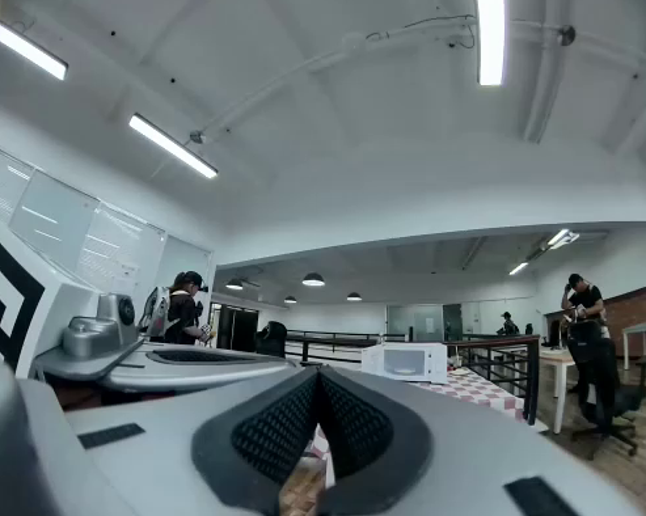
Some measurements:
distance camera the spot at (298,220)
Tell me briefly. Its depth is about 3.03 m.
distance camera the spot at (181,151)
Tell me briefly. Its depth is about 1.96 m.
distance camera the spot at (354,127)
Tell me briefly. Its depth is about 2.56 m.
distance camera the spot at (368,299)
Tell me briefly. Its depth is about 5.52 m.
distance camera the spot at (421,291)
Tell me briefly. Its depth is about 5.24 m.
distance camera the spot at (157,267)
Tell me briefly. Its depth is about 2.54 m.
